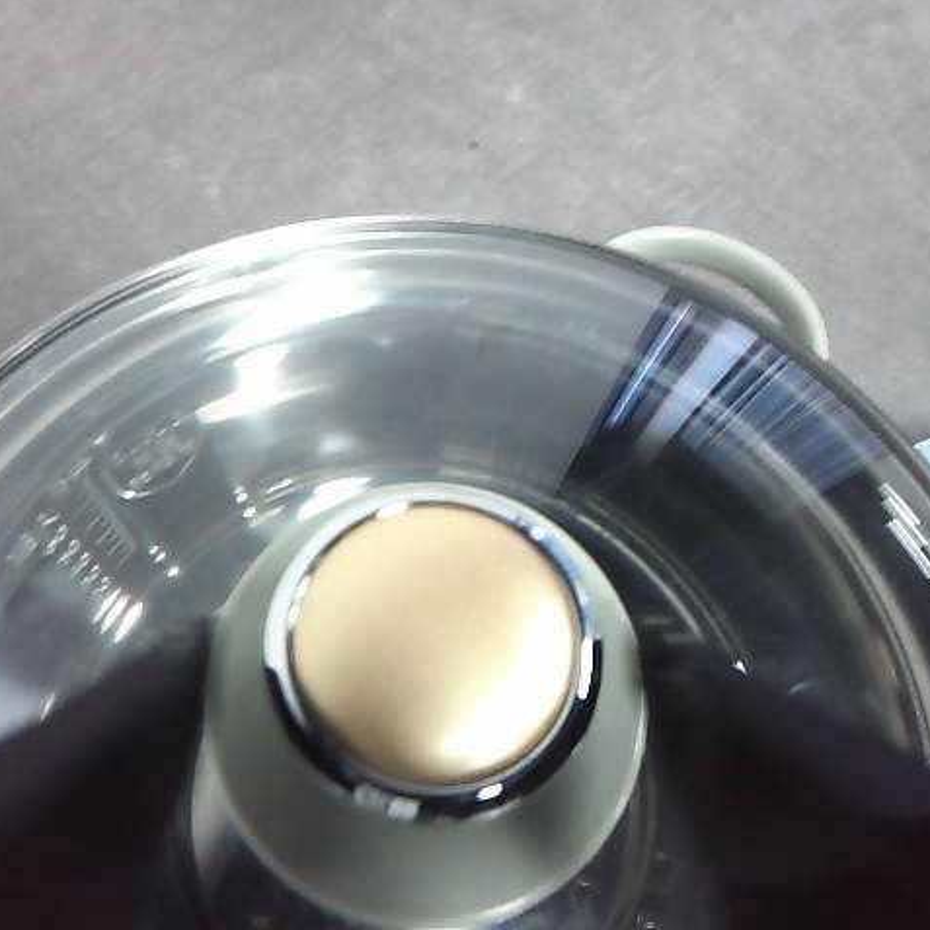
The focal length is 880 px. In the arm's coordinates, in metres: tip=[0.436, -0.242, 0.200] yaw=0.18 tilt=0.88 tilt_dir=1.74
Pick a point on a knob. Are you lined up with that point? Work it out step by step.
Knob: pixel (437, 667)
Spot straight below the gripper: (427, 641)
Gap right in the image ≈ 0.001 m
Gap up in the image ≈ -0.006 m
Image right, in the arm's axes = (cos(yaw), sin(yaw)) = (cos(0.18), sin(0.18)) = (0.984, 0.179)
Image up, in the arm's axes = (-sin(yaw), cos(yaw)) = (-0.179, 0.984)
Move = gap right · image right + gap up · image up = 0.001 · (0.984, 0.179) + (-0.006) · (-0.179, 0.984) = (0.002, -0.006) m
Goal = tip + move = (0.436, -0.242) + (0.002, -0.006) = (0.438, -0.248) m
Distance to move = √(0.002² + (-0.006)²) = 0.006 m
Lined up (within 0.02 m)? 0.006 < 0.02, so yes
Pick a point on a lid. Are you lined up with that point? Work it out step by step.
Lid: pixel (377, 385)
Spot straight below the gripper: (427, 641)
Gap right in the image ≈ -0.012 m
Gap up in the image ≈ 0.084 m
Image right, in the arm's axes = (cos(yaw), sin(yaw)) = (cos(0.18), sin(0.18)) = (0.984, 0.179)
Image up, in the arm's axes = (-sin(yaw), cos(yaw)) = (-0.179, 0.984)
Move = gap right · image right + gap up · image up = -0.012 · (0.984, 0.179) + 0.084 · (-0.179, 0.984) = (-0.027, 0.081) m
Goal = tip + move = (0.436, -0.242) + (-0.027, 0.081) = (0.409, -0.161) m
Distance to move = √((-0.027)² + 0.081²) = 0.085 m
Lined up (within 0.02 m)? 0.085 ≥ 0.02, so no
